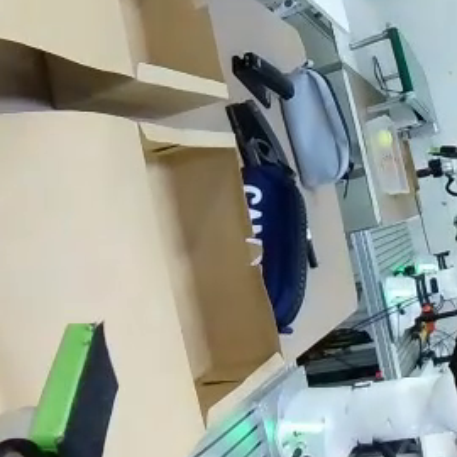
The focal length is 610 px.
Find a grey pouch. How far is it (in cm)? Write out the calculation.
Pixel: (315, 122)
Endpoints: (301, 67), (331, 182)
Span in the image = √((331 − 301)² + (182 − 67)²) = 119 px
True span ≈ 22.4 cm
Depth = focal length × true span ÷ span in the image = 610 × 22.4 ÷ 119 = 114.8 cm
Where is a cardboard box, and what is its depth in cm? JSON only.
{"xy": [63, 219], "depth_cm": 36.1}
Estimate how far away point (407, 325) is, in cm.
216.2
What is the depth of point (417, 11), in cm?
355.1
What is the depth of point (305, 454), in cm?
101.2
